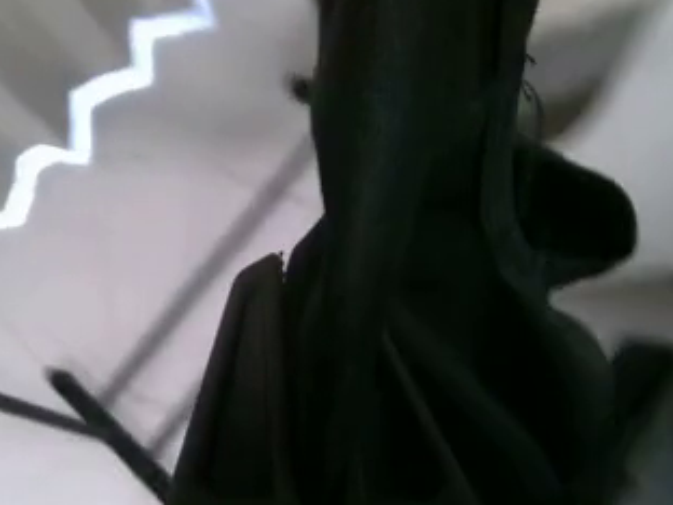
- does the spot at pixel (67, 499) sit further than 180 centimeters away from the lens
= no
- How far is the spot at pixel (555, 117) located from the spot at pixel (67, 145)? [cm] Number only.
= 95.3
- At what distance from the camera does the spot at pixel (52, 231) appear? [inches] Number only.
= 54.0
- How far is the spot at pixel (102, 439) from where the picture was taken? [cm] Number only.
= 110.7
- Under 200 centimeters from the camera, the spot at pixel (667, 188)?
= yes
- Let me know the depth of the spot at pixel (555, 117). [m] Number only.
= 1.129
